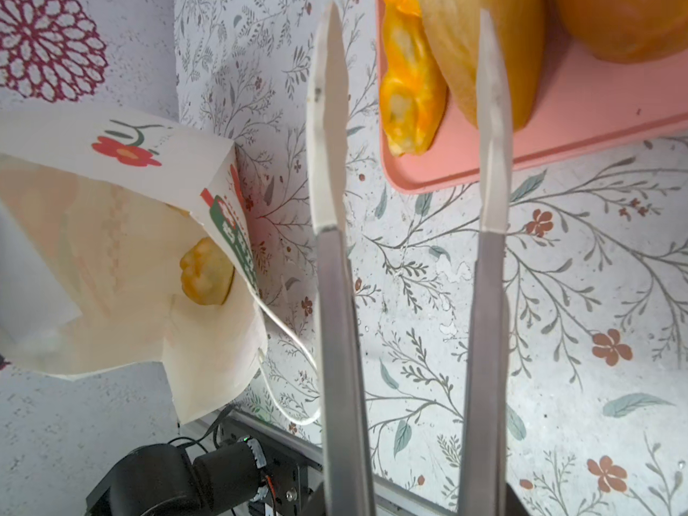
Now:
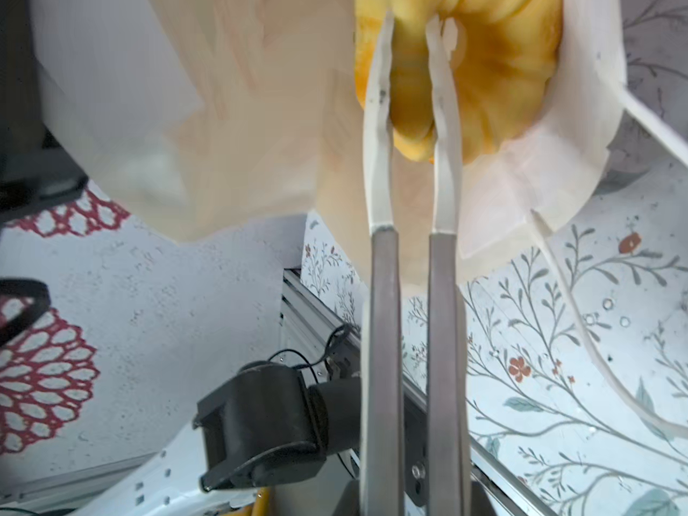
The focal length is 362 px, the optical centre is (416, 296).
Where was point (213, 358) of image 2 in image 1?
hidden
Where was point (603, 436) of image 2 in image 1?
[375, 403]
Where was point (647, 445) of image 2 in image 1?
[391, 397]
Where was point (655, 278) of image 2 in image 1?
[371, 300]
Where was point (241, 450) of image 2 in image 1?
out of view
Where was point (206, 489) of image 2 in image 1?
out of view
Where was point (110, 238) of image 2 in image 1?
out of view
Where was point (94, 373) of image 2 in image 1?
out of view
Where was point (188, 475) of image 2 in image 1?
out of view
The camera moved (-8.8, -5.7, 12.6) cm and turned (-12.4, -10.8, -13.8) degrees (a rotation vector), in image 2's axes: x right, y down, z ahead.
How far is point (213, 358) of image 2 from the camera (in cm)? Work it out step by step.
Match in image 1: hidden, so can't triangulate
Depth by eye ≈ 57.5 cm
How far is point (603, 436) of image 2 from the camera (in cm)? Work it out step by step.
Match in image 1: (375, 403)
Lens distortion: small, but non-square pixels can throw off triangulation
Depth by eye ≈ 19.5 cm
